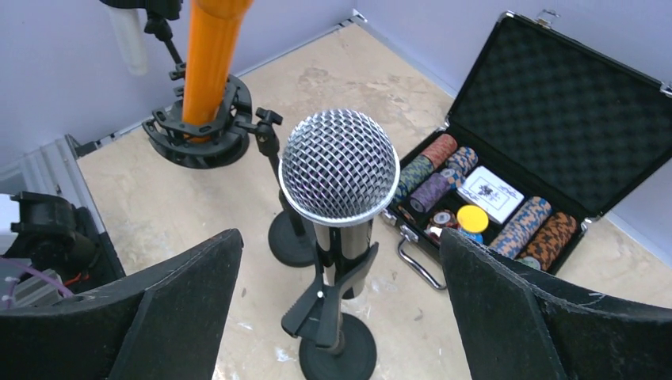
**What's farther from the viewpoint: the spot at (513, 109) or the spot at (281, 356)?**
the spot at (513, 109)

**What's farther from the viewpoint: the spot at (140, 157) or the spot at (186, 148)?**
the spot at (140, 157)

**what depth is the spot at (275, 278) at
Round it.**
around 55 centimeters

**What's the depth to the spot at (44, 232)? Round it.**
around 44 centimeters

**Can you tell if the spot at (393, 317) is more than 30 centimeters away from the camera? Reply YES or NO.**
YES

